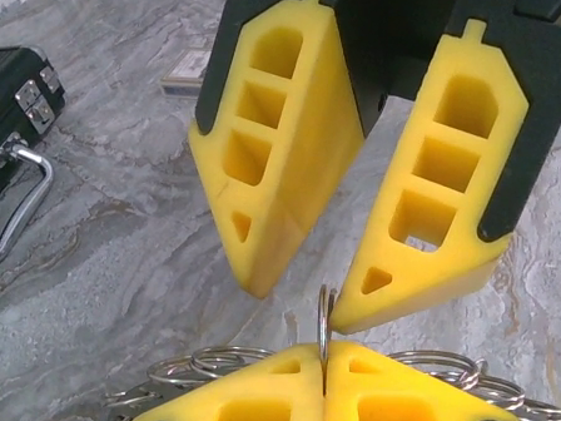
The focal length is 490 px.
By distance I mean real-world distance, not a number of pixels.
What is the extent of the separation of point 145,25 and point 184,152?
258 mm

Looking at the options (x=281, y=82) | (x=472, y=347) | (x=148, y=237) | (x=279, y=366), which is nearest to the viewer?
(x=279, y=366)

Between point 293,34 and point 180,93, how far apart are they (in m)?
0.36

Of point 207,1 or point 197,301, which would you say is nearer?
point 197,301

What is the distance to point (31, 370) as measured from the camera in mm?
286

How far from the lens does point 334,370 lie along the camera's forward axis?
0.08 metres

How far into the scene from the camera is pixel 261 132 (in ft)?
0.34

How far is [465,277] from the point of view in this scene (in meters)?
0.09

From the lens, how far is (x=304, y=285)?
29.0 centimetres

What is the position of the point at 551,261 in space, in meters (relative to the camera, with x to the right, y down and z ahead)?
(0.153, 0.029, 0.269)

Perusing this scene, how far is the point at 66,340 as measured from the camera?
29.5 cm

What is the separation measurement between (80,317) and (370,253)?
0.26 metres

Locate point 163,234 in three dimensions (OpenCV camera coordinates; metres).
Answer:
(-0.078, 0.016, 0.338)

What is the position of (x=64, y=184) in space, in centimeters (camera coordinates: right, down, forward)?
(-16.8, -2.0, 39.4)

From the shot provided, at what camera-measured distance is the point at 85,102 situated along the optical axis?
0.48m

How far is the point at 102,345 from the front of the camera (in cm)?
28.8

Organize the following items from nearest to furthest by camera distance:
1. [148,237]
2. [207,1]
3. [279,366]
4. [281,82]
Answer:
[279,366]
[281,82]
[148,237]
[207,1]

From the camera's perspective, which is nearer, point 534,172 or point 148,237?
point 534,172

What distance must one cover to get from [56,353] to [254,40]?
25.0 cm

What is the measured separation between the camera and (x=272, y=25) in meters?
0.10

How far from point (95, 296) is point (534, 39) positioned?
0.29 meters

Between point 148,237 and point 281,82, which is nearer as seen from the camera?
point 281,82
